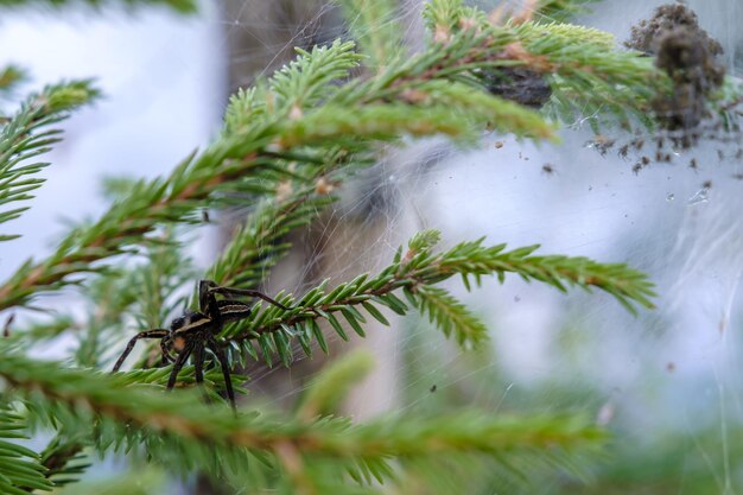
The spider at (199, 332) is at a depth of 26 cm.
The vector from the spruce branch at (425, 294) to the spider at (199, 332) has a length of 6 cm.
